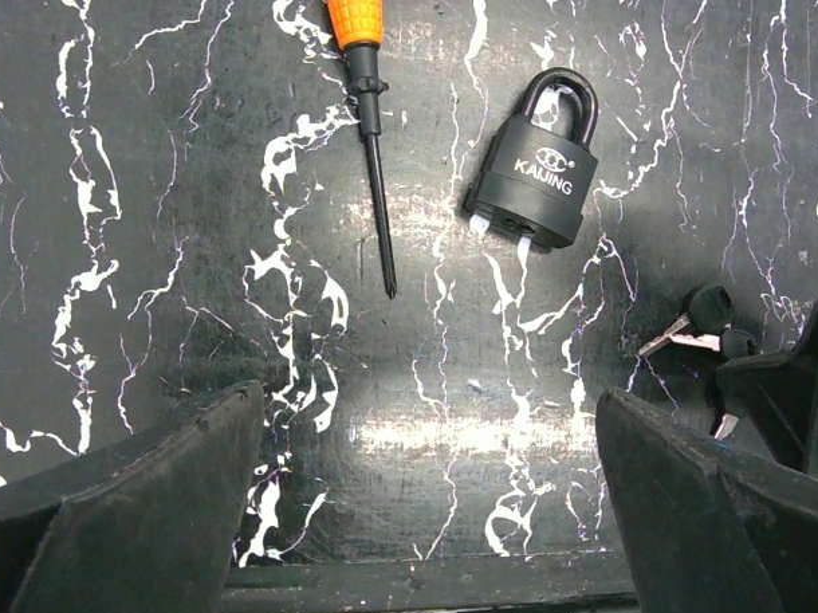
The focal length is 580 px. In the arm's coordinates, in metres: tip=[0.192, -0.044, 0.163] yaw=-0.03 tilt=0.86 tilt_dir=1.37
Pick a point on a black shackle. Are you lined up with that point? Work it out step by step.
Black shackle: at (562, 77)
Where the gripper would land if it went straight down: (375, 352)
Gap right in the image ~ 0.096 m
Gap up in the image ~ 0.142 m
Image right, in the arm's axes = (cos(yaw), sin(yaw)) = (cos(-0.03), sin(-0.03)) = (1.000, -0.030)
Image up, in the arm's axes = (-sin(yaw), cos(yaw)) = (0.030, 1.000)
Move = gap right * image right + gap up * image up = 0.096 * (1.000, -0.030) + 0.142 * (0.030, 1.000) = (0.100, 0.139) m
New position = tip + move = (0.192, -0.044) + (0.100, 0.139) = (0.292, 0.095) m
Length of the move = sqrt(0.100**2 + 0.139**2) = 0.171 m
Lined up (within 0.02 m)? 0.171 >= 0.02, so no
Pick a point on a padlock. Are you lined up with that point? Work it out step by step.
Padlock: at (527, 193)
Where the gripper would land if it went straight down: (375, 352)
Gap right in the image ~ 0.072 m
Gap up in the image ~ 0.077 m
Image right, in the arm's axes = (cos(yaw), sin(yaw)) = (cos(-0.03), sin(-0.03)) = (1.000, -0.030)
Image up, in the arm's axes = (-sin(yaw), cos(yaw)) = (0.030, 1.000)
Move = gap right * image right + gap up * image up = 0.072 * (1.000, -0.030) + 0.077 * (0.030, 1.000) = (0.074, 0.075) m
New position = tip + move = (0.192, -0.044) + (0.074, 0.075) = (0.266, 0.031) m
Length of the move = sqrt(0.074**2 + 0.075**2) = 0.105 m
Lined up (within 0.02 m)? 0.105 >= 0.02, so no
